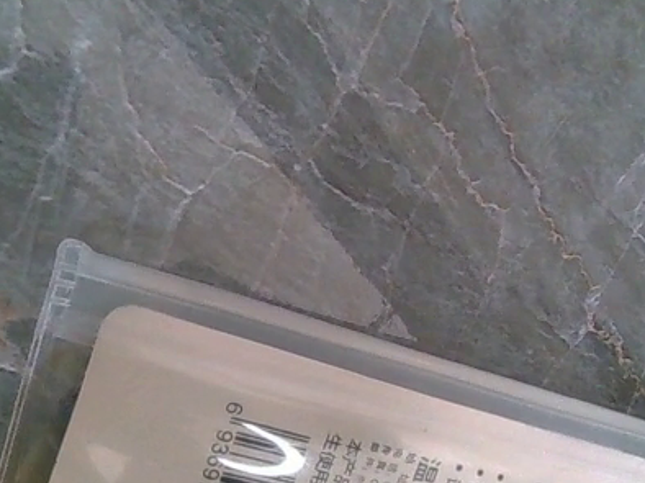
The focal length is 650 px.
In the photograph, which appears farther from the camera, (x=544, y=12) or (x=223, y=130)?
(x=544, y=12)

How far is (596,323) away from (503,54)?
0.061 meters

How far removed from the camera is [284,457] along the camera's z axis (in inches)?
4.12

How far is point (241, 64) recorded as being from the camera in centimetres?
9.3

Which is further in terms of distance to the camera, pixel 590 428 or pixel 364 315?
pixel 590 428

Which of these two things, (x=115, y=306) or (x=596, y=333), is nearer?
(x=115, y=306)

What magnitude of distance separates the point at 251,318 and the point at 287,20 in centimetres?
4.4

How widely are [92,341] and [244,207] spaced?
0.097 feet

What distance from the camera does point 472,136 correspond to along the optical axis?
0.115m

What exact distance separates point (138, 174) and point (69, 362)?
2.8 cm

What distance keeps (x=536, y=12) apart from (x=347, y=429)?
0.261ft

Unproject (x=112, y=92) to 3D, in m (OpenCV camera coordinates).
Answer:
(-0.028, -0.020, 0.085)

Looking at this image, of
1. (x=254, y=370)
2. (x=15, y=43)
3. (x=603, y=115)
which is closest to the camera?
(x=15, y=43)

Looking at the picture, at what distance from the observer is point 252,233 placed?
0.321ft

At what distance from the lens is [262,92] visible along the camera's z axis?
0.095 m

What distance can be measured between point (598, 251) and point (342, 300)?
0.197 ft

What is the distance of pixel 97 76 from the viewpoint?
0.084 metres

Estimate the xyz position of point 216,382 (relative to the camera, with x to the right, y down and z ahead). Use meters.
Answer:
(-0.017, 0.022, 0.098)

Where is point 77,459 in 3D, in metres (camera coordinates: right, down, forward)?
(-0.035, 0.031, 0.088)

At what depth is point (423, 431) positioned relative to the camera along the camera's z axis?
0.386ft

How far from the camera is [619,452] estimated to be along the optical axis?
14.7 cm

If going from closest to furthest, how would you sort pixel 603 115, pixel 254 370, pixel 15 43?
pixel 15 43
pixel 254 370
pixel 603 115

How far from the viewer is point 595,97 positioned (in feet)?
0.419
